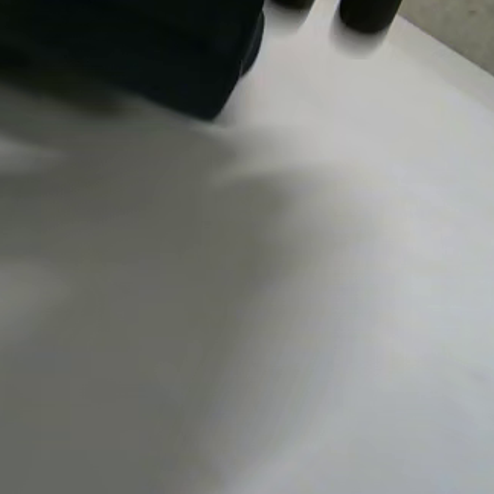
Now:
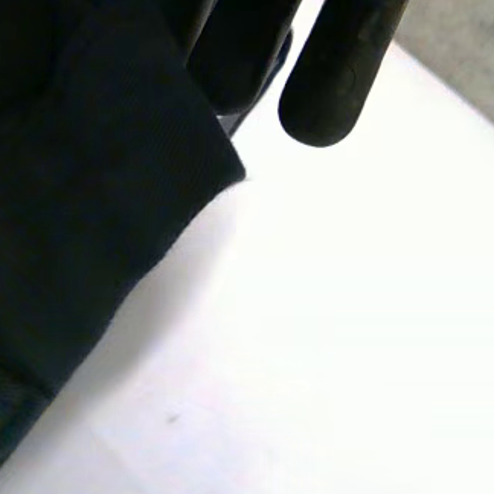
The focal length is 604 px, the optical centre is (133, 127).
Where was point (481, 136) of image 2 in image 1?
out of view
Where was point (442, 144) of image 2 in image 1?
out of view
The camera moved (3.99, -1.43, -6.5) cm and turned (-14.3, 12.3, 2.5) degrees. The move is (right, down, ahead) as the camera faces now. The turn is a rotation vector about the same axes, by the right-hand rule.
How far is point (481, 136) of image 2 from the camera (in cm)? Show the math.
Same point in image 1: out of view, so can't triangulate
Estimated depth ~ 53.2 cm
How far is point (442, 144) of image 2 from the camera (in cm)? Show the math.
Same point in image 1: out of view, so can't triangulate
Estimated depth ~ 47.6 cm
